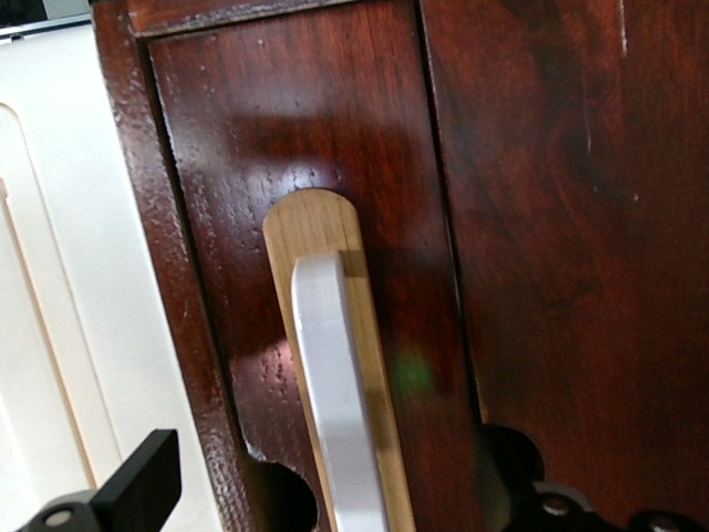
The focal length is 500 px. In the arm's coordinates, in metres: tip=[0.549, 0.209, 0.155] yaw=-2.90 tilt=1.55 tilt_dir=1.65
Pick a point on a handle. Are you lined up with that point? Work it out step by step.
Handle: at (337, 423)
Where the gripper would land if lowered straight down: (491, 380)
Offset right in the picture: about -0.004 m
Offset up in the picture: about 0.028 m (measured parallel to the ground, though from here the point appears below the landing spot)
Picture right, in the arm's axes = (cos(yaw), sin(yaw)) = (cos(-2.90), sin(-2.90)) = (-0.971, -0.239)
Picture up, in the arm's axes = (-sin(yaw), cos(yaw)) = (0.239, -0.971)
Move = offset right * picture right + offset up * picture up = -0.004 * (-0.971, -0.239) + 0.028 * (0.239, -0.971) = (0.011, -0.026) m
Target = tip + move = (0.549, 0.209) + (0.011, -0.026) = (0.560, 0.183) m
Length of the move = sqrt(0.011^2 + (-0.026)^2) = 0.028 m
Lined up (within 0.02 m)? 0.028 >= 0.02, so no
